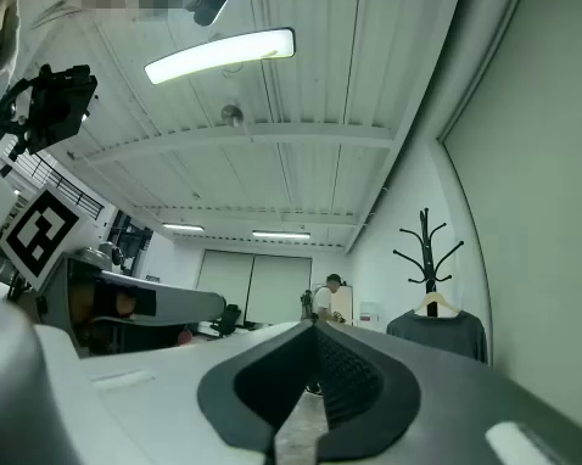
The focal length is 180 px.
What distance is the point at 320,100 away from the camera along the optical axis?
1515 millimetres

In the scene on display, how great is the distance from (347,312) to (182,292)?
16.198ft

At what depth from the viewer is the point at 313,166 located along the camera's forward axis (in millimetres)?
2411

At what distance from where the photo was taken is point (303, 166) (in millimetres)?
2433

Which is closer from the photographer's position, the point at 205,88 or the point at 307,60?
the point at 307,60

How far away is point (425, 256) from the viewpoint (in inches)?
33.11

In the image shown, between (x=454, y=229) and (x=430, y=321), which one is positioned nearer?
(x=430, y=321)

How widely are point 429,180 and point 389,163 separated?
2.244 feet

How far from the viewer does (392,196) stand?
2.12 m

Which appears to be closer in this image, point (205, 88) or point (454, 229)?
point (454, 229)

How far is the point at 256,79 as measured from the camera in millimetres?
1407

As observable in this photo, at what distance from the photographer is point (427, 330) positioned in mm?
645

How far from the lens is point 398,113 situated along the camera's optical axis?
135.9 cm

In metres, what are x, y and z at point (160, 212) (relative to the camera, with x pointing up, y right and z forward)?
(0.496, -3.332, 4.299)

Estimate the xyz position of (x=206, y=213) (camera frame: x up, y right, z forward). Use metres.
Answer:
(0.417, -1.905, 4.049)

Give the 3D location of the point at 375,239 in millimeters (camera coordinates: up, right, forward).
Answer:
(-115, 1419, 2883)

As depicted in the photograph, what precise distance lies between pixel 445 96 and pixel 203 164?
303.8cm

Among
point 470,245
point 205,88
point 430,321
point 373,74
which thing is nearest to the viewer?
point 430,321

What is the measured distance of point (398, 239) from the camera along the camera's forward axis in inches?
75.32

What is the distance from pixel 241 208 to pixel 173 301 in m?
3.89

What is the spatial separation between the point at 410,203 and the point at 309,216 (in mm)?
2210

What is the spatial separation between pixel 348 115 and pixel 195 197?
3306 mm

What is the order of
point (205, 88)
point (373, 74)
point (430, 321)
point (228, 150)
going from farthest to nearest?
1. point (228, 150)
2. point (205, 88)
3. point (373, 74)
4. point (430, 321)
